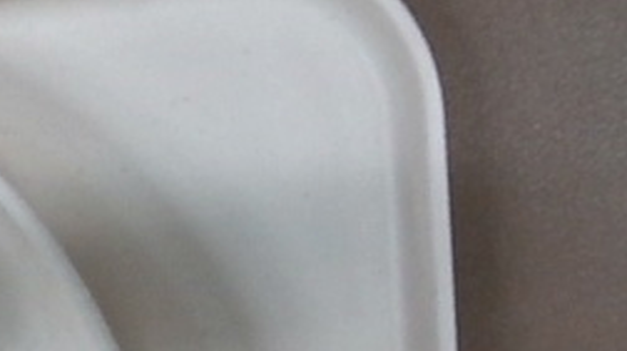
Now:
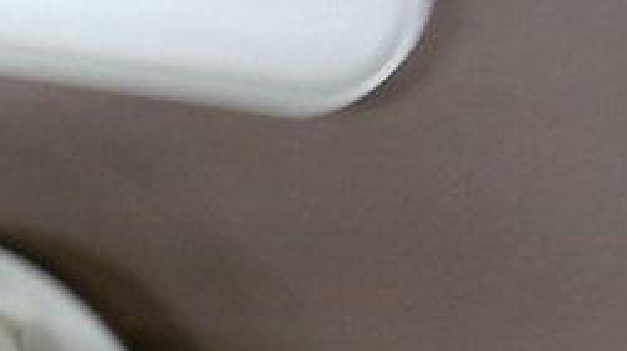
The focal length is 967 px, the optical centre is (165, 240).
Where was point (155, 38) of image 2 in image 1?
out of view
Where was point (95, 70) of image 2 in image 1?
out of view
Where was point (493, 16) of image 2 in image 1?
out of view
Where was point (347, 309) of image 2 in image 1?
out of view
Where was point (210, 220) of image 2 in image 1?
out of view
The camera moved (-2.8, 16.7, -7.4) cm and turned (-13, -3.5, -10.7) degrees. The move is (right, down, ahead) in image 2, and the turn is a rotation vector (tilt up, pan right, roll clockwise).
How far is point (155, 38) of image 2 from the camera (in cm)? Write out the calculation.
In image 1: out of view, so can't triangulate
Depth ≈ 29.5 cm
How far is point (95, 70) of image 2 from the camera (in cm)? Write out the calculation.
In image 1: out of view, so can't triangulate
Depth ≈ 30.4 cm
